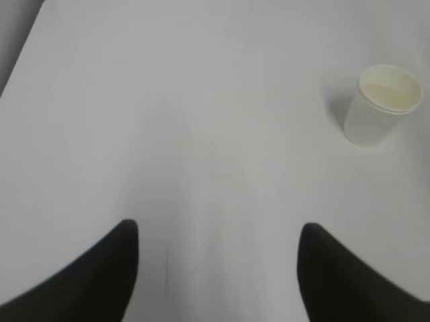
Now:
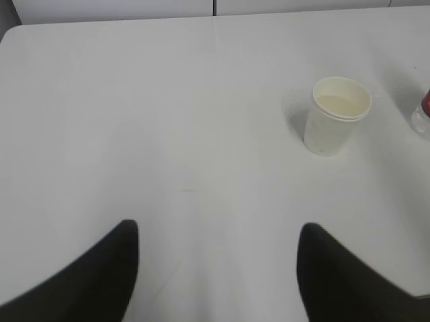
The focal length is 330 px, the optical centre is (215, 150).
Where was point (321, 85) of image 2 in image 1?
[369, 73]
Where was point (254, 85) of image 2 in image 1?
[295, 67]
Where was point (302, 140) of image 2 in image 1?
[342, 128]
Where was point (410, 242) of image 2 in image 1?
out of view
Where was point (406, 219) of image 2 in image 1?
out of view
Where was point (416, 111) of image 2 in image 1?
out of view
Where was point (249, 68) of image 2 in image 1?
[291, 48]
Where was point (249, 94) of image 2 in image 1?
[289, 76]
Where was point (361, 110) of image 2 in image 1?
[410, 102]
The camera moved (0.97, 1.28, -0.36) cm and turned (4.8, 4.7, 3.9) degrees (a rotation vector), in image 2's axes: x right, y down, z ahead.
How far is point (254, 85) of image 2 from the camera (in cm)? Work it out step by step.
Match in image 1: (295, 67)
Lens distortion: small
Corrected for the turn = (295, 67) rotated by (-4.8, -4.7, -3.9) degrees = (261, 93)
Parallax in y = 93 − 85 = 8 px, too small to triangulate
Depth by eye ≈ 54.3 cm
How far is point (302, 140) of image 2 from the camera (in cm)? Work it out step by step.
Match in image 1: (342, 128)
Lens distortion: small
Corrected for the turn = (342, 128) rotated by (-4.8, -4.7, -3.9) degrees = (311, 148)
Parallax in x = 311 − 302 = 9 px, too small to triangulate
Depth by eye ≈ 46.3 cm
